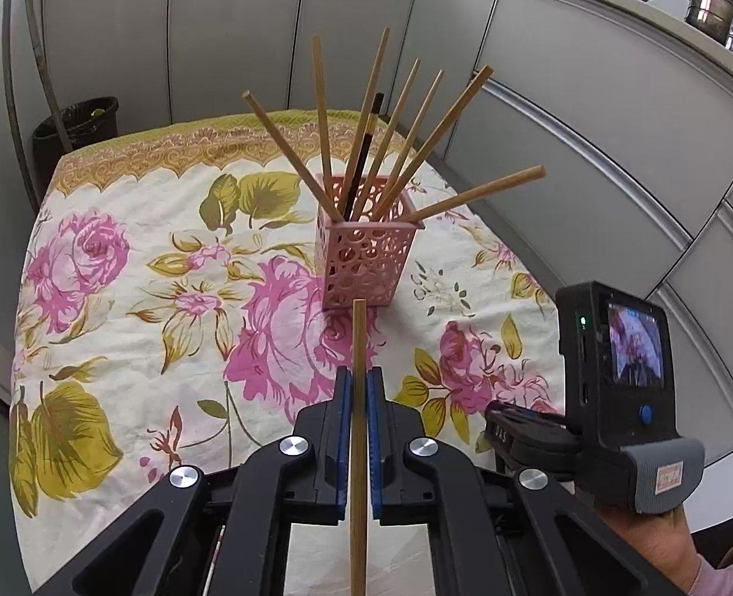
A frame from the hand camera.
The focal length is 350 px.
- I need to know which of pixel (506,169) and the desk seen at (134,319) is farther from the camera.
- pixel (506,169)
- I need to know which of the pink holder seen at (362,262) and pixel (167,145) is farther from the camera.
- pixel (167,145)
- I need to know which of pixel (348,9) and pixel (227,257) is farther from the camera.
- pixel (348,9)
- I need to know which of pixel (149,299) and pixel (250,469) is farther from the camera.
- pixel (149,299)
